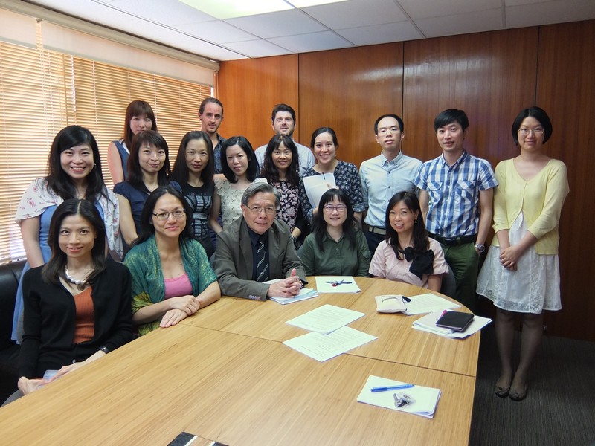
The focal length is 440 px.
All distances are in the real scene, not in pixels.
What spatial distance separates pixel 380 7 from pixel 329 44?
1111 mm

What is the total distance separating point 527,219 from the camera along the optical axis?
2.71 metres

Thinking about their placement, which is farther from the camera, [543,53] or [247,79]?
[247,79]

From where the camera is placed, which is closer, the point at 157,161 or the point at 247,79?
the point at 157,161

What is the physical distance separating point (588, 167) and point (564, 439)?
2.25 meters

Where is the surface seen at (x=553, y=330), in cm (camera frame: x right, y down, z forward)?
(225, 95, 383)

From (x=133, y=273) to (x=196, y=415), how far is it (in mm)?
1033

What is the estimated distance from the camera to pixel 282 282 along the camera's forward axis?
2.26 metres

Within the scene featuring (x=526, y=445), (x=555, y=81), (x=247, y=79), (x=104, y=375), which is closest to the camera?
(x=104, y=375)

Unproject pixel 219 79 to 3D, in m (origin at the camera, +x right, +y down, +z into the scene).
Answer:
(-0.91, -1.67, 5.06)

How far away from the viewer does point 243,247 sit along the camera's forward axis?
2.46 m

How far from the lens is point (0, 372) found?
2670mm

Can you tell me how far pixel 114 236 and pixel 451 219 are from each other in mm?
2131

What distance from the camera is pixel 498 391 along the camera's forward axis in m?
2.88

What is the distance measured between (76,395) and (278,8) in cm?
281

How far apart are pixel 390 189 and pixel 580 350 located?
6.85 ft

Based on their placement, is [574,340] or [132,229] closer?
[132,229]

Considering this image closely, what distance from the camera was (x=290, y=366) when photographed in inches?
59.9

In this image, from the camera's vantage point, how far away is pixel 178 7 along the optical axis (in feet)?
10.4

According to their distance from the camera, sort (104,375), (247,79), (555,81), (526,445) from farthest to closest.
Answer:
(247,79) → (555,81) → (526,445) → (104,375)

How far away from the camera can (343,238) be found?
2.88 meters

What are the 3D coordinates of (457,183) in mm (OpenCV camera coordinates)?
(1068, -261, 2916)

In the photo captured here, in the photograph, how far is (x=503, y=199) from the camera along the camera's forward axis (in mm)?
2834
